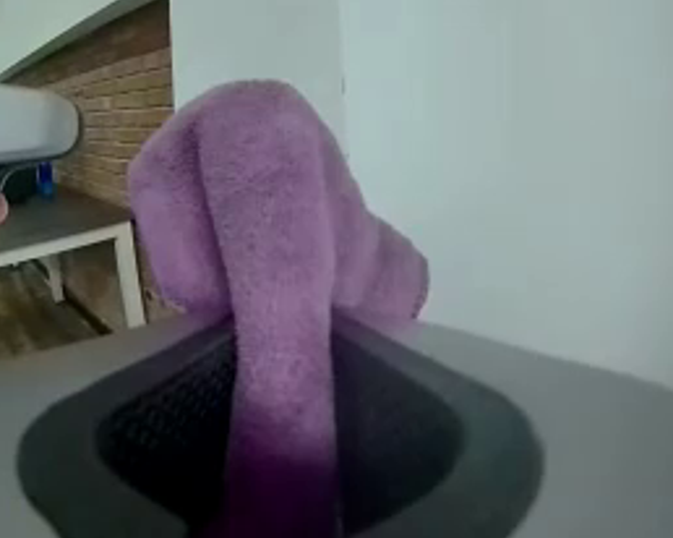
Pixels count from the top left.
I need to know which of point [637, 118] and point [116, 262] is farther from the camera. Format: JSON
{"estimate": "point [116, 262]"}
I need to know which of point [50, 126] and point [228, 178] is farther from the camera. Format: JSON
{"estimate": "point [50, 126]"}
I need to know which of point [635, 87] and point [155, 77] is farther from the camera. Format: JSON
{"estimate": "point [155, 77]"}
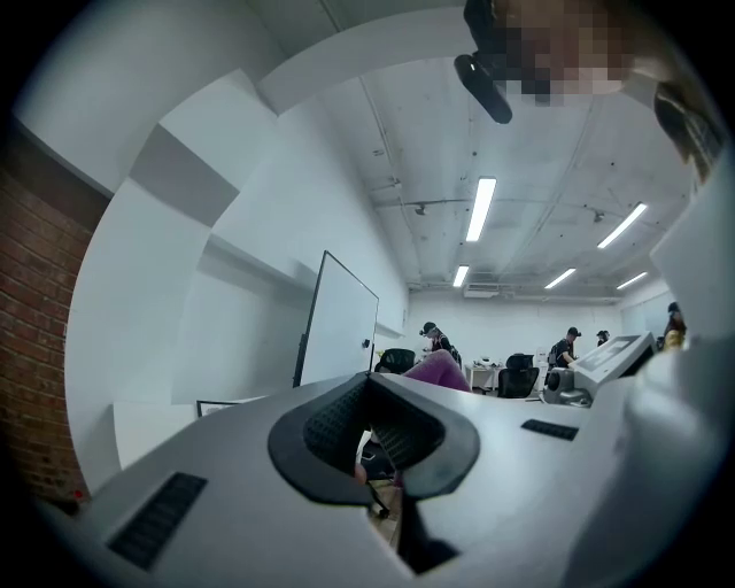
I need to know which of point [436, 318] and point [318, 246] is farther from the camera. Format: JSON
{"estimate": "point [436, 318]"}
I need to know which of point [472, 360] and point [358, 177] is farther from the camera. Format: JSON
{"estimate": "point [472, 360]"}
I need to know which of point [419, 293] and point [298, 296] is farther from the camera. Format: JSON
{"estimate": "point [419, 293]"}
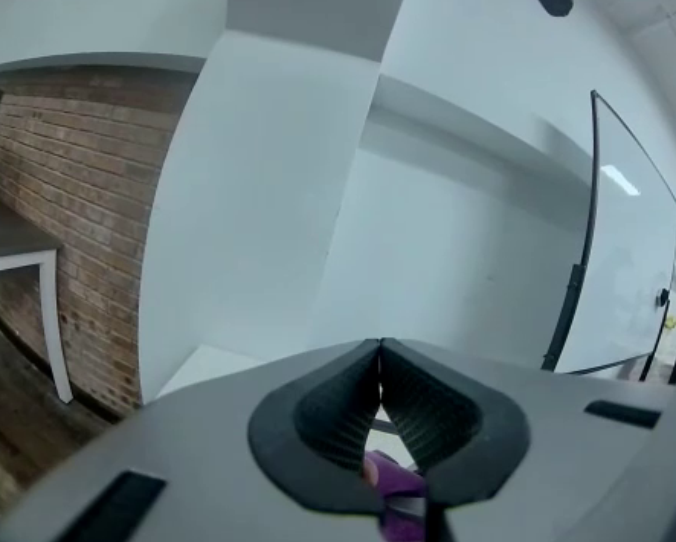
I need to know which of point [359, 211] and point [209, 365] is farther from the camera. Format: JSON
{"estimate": "point [359, 211]"}
